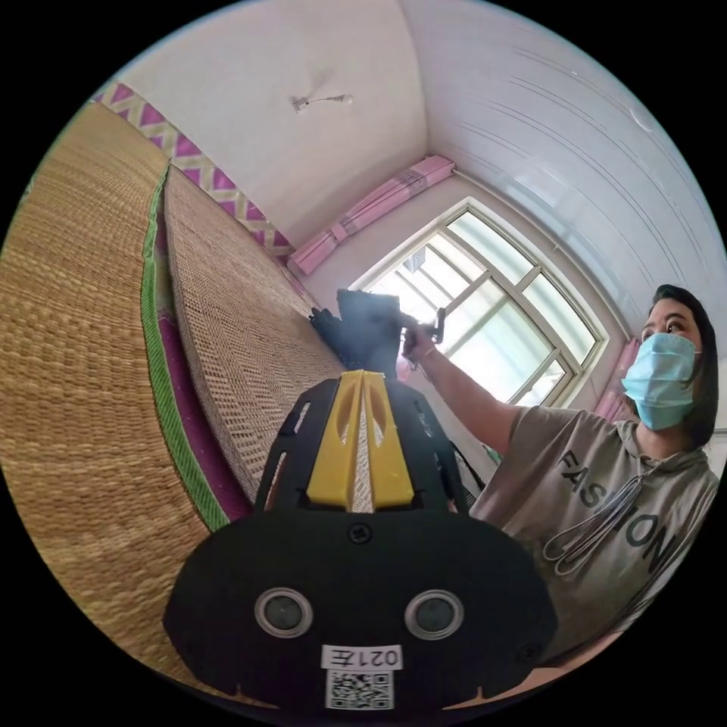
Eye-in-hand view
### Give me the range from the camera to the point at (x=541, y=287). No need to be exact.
Approx. 1.8 metres

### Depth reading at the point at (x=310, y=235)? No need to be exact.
Approx. 2.1 metres

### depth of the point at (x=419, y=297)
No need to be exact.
Approx. 2.2 metres

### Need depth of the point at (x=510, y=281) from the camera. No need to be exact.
Approx. 1.9 metres

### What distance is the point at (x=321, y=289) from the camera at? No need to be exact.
Approx. 2.1 metres

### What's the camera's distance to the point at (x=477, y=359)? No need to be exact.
Approx. 2.0 metres

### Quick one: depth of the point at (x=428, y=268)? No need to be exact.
Approx. 2.2 metres

